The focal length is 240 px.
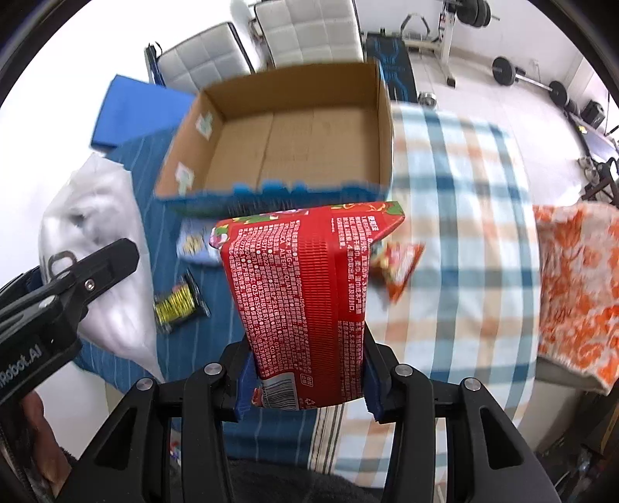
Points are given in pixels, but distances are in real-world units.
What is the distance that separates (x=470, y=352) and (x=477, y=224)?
15.7 centimetres

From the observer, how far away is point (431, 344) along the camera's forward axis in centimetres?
23.4

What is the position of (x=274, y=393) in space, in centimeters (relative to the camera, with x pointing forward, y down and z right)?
(9.7, 6.0, -1.5)

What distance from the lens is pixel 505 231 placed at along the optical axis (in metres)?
0.23

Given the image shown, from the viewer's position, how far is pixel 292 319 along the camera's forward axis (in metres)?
0.08

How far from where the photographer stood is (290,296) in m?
0.08

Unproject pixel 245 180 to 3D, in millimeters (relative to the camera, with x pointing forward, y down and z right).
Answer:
(340, -124, -94)

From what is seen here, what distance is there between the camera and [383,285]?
0.26 meters

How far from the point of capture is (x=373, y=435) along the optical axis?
0.742 ft

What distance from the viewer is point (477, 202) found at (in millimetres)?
242

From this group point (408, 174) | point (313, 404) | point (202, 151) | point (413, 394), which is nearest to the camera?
point (413, 394)

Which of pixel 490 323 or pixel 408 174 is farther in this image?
pixel 408 174

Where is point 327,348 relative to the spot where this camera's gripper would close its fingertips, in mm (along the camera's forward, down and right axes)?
(-44, -4, 6)

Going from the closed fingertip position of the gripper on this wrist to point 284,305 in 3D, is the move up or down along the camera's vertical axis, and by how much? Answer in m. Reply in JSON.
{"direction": "up", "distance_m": 0.022}

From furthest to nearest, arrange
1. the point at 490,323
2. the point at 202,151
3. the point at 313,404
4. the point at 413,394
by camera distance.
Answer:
the point at 202,151 → the point at 490,323 → the point at 313,404 → the point at 413,394

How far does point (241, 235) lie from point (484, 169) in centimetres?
33.5

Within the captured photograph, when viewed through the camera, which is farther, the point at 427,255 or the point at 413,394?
the point at 427,255

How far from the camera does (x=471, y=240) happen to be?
240 millimetres

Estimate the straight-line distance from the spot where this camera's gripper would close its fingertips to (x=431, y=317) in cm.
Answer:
18.1

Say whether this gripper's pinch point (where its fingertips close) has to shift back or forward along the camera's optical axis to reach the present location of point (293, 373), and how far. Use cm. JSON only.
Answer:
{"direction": "back", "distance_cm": 3.8}

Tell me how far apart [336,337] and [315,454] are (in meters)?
0.27

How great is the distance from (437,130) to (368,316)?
0.931 ft

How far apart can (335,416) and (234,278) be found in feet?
0.81

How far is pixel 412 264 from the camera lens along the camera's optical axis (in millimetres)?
256

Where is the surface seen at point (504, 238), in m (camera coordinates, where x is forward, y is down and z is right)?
(0.225, -0.031, 0.251)

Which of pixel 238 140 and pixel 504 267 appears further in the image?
pixel 238 140

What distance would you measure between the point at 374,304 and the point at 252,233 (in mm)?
209
